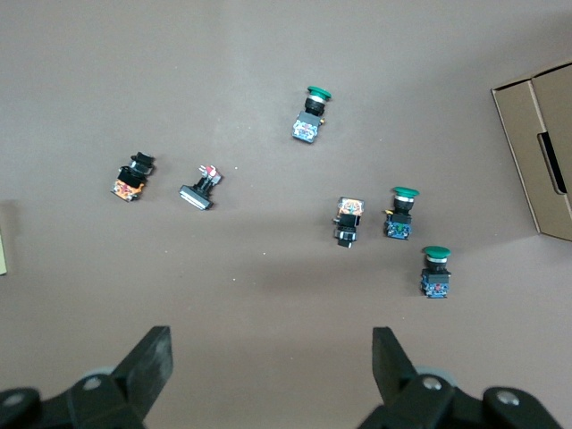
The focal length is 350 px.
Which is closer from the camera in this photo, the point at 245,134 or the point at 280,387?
the point at 245,134

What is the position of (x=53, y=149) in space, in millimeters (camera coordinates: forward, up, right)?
(551, 106, -378)

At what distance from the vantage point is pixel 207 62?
52.5cm

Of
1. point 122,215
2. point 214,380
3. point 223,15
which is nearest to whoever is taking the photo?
point 223,15

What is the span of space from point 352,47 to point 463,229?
1.087 feet

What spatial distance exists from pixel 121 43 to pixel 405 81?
436mm

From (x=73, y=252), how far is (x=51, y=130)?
0.656ft

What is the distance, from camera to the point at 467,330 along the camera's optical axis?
1.884 ft

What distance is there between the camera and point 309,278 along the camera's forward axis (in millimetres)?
569

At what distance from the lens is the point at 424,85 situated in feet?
1.709

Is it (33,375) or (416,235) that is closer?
(416,235)

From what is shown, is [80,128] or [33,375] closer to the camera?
[80,128]

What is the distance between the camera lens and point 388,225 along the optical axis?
20.99 inches

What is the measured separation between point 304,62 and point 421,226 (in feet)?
1.031

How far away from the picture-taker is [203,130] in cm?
54.0

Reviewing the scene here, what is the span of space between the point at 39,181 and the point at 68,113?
123 mm

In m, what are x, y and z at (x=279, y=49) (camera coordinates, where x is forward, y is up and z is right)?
(0.520, 0.251, -0.014)

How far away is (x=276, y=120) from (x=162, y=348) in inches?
17.47

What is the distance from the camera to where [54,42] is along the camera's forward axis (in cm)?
52.7

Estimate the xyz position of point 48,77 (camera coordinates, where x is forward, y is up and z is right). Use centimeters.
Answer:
(53.5, 21.6, -37.4)

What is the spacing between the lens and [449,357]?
582 millimetres

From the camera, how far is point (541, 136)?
0.461 meters

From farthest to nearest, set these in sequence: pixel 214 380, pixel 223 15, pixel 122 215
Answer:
pixel 214 380
pixel 122 215
pixel 223 15
